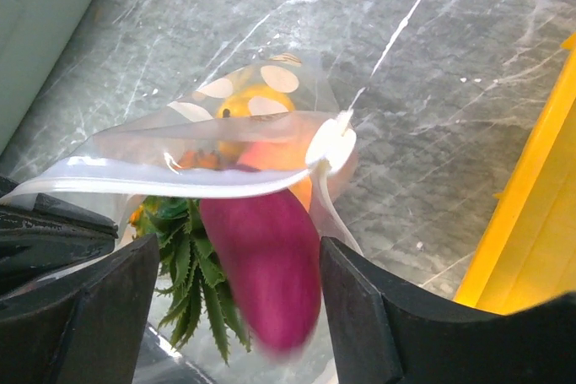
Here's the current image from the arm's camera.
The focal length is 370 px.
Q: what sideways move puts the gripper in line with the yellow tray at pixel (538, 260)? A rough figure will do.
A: 23cm right
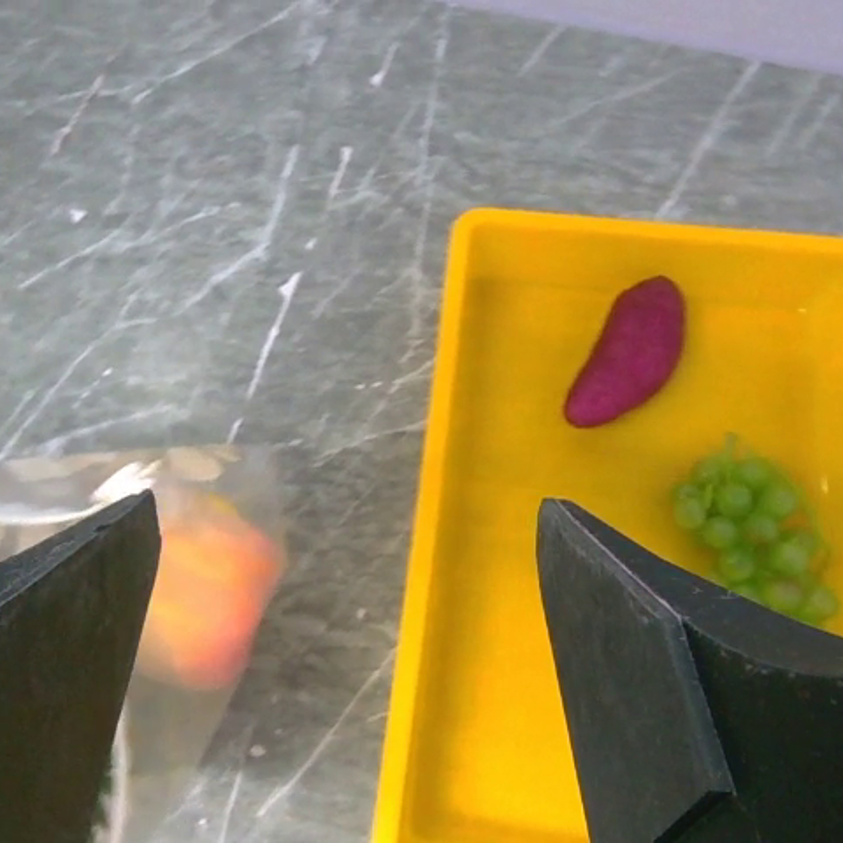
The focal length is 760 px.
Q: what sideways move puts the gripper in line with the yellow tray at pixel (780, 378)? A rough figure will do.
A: 26cm right
